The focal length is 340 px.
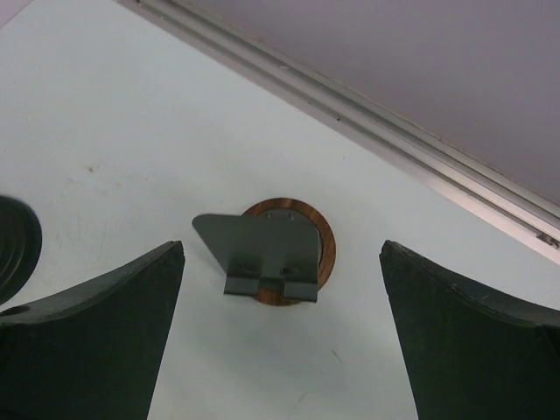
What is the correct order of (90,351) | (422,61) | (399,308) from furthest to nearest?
1. (422,61)
2. (399,308)
3. (90,351)

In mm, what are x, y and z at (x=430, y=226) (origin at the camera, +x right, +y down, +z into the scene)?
(127, 12, 296)

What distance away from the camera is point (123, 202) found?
12.92 inches

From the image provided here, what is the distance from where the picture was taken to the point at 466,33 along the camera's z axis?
253mm

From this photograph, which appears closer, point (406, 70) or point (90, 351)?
point (90, 351)

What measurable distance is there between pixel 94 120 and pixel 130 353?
0.335 meters

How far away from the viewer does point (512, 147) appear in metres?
0.309

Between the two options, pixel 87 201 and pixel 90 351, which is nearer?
pixel 90 351

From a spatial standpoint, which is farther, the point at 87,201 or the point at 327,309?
the point at 87,201

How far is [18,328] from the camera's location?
0.202ft

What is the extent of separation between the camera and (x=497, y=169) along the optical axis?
0.339 metres

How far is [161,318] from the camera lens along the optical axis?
12.5 centimetres

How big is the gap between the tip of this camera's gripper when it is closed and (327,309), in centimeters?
15.0

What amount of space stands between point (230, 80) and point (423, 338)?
32.9 centimetres

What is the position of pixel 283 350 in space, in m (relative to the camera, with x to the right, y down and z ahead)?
(-0.001, 0.111, 0.274)

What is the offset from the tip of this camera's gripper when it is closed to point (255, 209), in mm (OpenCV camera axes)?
(-25, -19, 160)

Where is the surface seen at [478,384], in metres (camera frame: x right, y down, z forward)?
(0.044, 0.039, 0.076)

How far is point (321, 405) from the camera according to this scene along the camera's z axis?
25.9 cm

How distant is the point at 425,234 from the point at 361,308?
3.32 inches

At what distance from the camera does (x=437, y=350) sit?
0.315ft

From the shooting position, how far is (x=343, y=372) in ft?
0.870

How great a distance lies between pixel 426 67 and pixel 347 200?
0.136 metres

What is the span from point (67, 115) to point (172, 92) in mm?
118

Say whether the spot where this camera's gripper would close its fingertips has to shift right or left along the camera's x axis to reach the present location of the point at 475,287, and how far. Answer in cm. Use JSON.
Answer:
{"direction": "right", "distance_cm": 5.4}

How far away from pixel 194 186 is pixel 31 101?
0.227m

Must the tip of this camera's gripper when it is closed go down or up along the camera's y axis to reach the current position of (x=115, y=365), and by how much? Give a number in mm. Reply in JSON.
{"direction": "down", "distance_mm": 25}

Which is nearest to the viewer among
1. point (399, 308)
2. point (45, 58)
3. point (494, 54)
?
point (399, 308)
